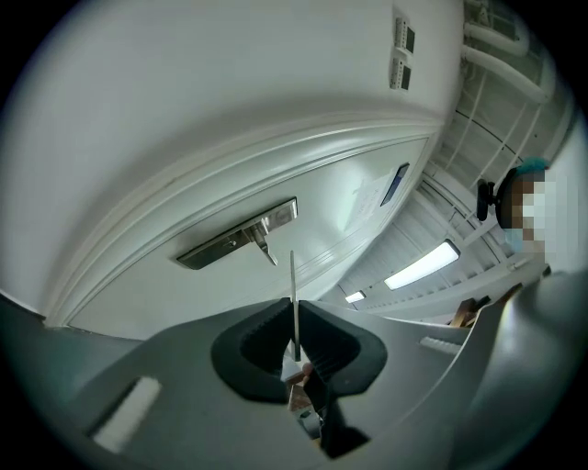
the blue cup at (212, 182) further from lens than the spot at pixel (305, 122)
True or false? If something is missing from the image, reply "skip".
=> skip
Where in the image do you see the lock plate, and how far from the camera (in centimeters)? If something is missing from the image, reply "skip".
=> (230, 241), 32.5 centimetres
